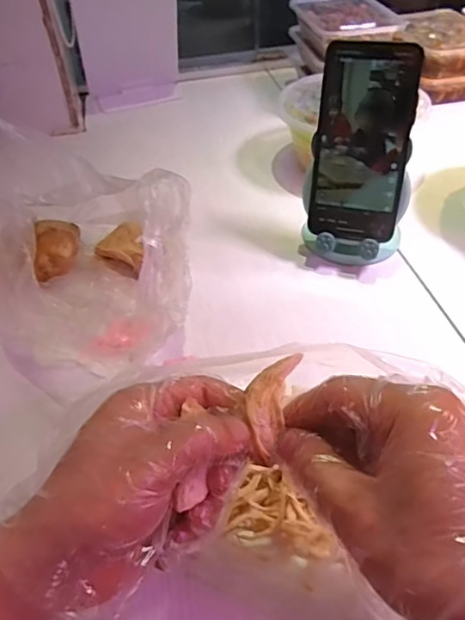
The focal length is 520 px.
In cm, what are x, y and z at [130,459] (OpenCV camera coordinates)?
(-4.6, 6.7, 23.6)

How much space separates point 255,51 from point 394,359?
0.754 metres

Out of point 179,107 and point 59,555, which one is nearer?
point 59,555

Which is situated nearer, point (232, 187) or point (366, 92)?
point (366, 92)

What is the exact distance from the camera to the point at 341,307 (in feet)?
1.513

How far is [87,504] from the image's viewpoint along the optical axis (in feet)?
0.737

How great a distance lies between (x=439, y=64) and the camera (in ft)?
2.339

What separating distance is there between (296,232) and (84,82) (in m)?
0.502

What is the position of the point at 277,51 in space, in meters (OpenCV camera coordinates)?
(0.076, -0.439, 0.873)

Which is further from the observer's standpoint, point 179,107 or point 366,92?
point 179,107

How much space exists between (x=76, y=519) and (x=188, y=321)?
9.79 inches

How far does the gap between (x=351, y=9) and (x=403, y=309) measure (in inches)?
19.66

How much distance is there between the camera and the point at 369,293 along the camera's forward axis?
1.551 ft

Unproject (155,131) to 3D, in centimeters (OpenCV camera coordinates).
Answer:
(-10.8, -24.9, 72.0)

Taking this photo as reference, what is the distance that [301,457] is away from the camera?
0.237m

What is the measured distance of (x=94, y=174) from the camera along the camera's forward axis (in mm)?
462

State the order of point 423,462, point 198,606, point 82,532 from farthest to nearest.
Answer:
point 198,606
point 82,532
point 423,462

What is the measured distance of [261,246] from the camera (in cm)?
53.3

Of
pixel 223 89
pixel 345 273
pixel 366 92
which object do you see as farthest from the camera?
pixel 223 89

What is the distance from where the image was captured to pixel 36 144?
470mm

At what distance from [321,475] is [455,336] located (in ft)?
0.841

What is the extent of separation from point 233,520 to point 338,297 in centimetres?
22.2

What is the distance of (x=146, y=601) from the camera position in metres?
0.304
